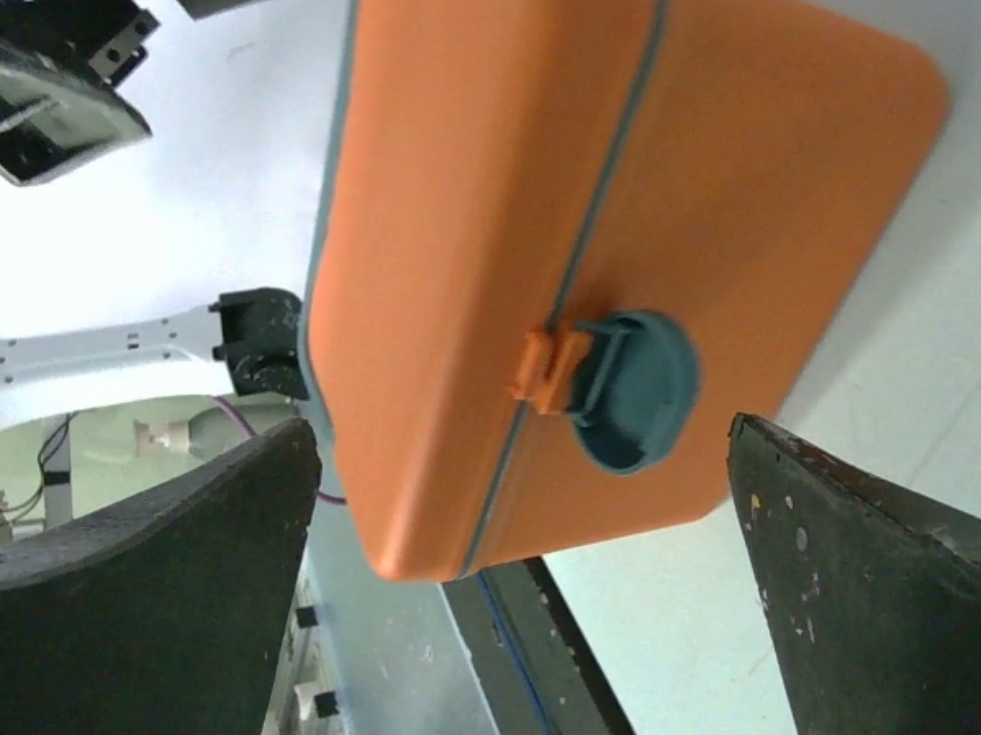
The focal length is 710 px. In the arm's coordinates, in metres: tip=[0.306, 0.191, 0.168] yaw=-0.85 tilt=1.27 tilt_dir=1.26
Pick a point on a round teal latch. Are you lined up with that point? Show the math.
Round teal latch: pixel (637, 378)
Where the gripper would land if lowered straight down: (934, 416)
Offset right in the picture ≈ -0.021 m
Offset up in the picture ≈ 0.011 m
Picture right, in the arm's axes = (cos(yaw), sin(yaw)) = (cos(-0.85), sin(-0.85)) = (0.660, -0.751)
Picture up, in the arm's axes = (-sin(yaw), cos(yaw)) = (0.751, 0.660)
Move = offset right · picture right + offset up · picture up = -0.021 · (0.660, -0.751) + 0.011 · (0.751, 0.660) = (-0.006, 0.023) m
Goal = tip + move = (0.306, 0.191) + (-0.006, 0.023) = (0.300, 0.214) m
Length of the move = √((-0.006)² + 0.023²) = 0.024 m
Lined up (within 0.02 m)? 0.024 ≥ 0.02, so no
